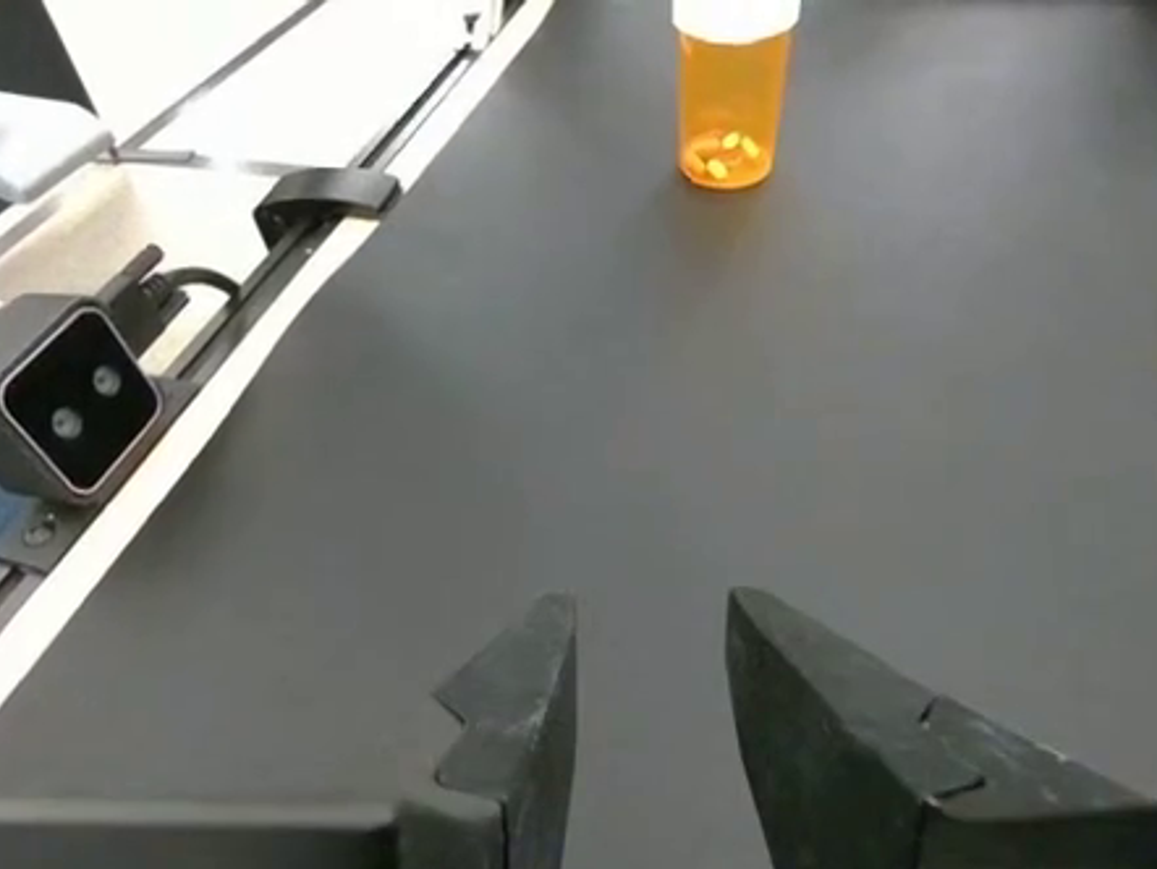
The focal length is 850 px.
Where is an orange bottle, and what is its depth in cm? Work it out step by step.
Pixel: (749, 95)
Opposite edges: (679, 95), (781, 95)
Span in the image = 781 − 679 = 102 px
Real span ≈ 3.8 cm
Distance = focal length × real span / span in the image = 850 × 3.8 / 102 = 31.7 cm
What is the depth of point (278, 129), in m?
2.156
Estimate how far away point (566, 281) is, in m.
0.311
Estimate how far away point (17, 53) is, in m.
1.933
